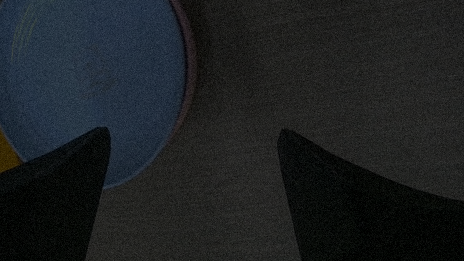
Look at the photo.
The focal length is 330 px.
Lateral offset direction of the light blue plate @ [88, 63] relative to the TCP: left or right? left
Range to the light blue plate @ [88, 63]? 30.3cm
